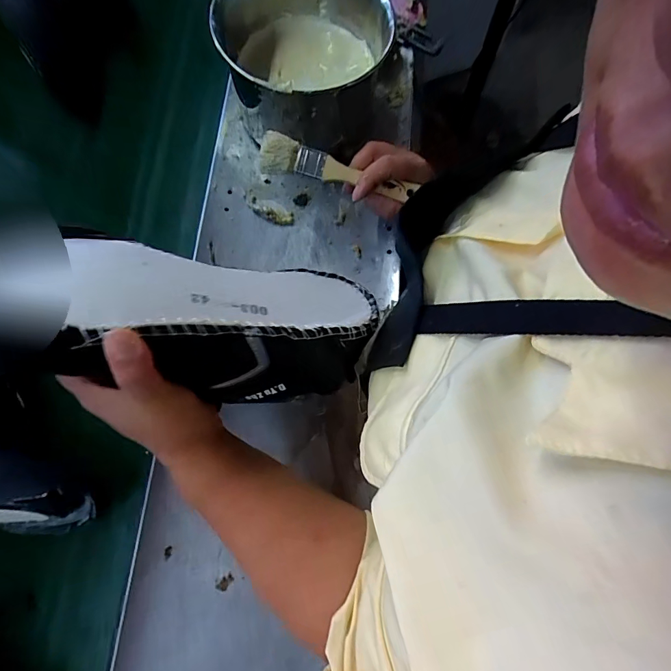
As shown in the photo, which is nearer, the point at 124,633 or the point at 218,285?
the point at 218,285

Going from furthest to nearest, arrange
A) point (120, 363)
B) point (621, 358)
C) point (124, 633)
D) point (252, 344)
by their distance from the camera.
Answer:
point (124, 633), point (252, 344), point (120, 363), point (621, 358)

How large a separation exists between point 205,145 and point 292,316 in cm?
38.8

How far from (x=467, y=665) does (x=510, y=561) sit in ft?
0.13

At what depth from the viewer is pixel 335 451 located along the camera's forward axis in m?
0.39

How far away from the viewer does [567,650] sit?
11.6cm

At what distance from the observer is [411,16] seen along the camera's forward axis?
50.3 centimetres

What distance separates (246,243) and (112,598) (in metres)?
0.41

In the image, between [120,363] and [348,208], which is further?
[348,208]

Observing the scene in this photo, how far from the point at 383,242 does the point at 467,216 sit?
0.16m

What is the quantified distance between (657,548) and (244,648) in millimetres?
363

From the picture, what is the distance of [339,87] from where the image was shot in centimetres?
35.9

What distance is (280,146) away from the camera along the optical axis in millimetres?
362

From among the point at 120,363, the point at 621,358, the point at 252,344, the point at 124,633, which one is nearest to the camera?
the point at 621,358

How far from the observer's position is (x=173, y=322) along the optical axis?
0.23 meters

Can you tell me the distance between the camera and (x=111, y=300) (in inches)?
8.92

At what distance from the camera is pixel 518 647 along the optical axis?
12.6 cm

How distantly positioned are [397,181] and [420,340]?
0.19 meters

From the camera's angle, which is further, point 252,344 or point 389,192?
point 389,192

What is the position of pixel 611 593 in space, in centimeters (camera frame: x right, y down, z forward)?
(7.8, 7.3, 11.1)

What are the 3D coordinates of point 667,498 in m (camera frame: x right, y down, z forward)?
(0.102, 0.050, 0.121)

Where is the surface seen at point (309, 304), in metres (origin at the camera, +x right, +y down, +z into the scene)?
(-0.018, -0.022, 0.283)

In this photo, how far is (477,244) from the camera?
10.06 inches
